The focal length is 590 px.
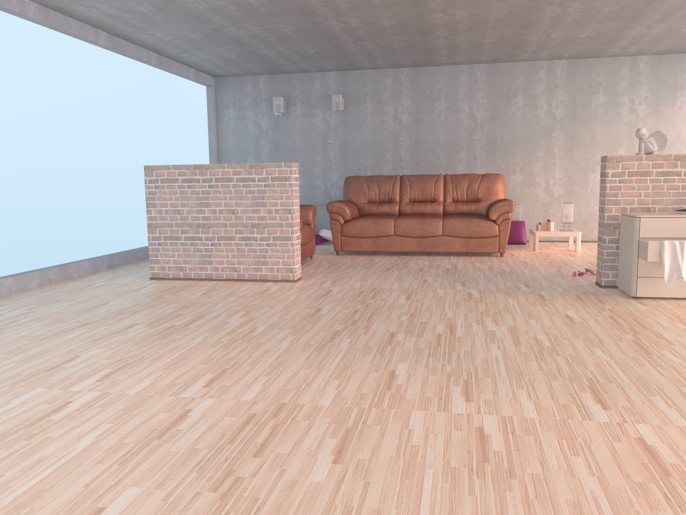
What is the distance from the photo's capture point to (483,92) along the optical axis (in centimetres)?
826

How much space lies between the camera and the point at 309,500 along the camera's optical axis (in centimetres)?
166

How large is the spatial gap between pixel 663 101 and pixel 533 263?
348 cm

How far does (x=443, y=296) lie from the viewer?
14.9ft

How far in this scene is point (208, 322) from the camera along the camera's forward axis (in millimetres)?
3805

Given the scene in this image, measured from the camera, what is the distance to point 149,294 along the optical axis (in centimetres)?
484

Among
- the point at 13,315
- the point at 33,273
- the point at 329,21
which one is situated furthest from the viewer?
the point at 329,21

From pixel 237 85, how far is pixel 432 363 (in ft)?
23.2

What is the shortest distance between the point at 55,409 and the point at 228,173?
10.6 feet

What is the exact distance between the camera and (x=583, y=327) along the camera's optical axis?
354 cm

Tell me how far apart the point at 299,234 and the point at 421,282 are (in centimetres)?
118

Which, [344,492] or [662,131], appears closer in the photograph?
[344,492]

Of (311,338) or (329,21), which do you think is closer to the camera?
(311,338)

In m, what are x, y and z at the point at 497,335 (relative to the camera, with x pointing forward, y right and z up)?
(3.39, 0.88, -0.45)

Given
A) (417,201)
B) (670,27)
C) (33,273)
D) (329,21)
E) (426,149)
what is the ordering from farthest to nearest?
(426,149) > (417,201) > (670,27) > (329,21) > (33,273)

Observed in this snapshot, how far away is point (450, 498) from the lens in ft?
5.45

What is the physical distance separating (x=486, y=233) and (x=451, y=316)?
122 inches

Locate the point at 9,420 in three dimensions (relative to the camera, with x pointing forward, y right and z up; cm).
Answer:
(227, -127, -62)

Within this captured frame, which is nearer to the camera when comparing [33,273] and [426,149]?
[33,273]

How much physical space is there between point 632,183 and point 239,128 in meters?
5.94

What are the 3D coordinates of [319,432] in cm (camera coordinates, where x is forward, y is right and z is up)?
(211, -8, -62)

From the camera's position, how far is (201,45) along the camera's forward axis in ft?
22.5

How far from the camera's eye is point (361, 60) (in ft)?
25.7
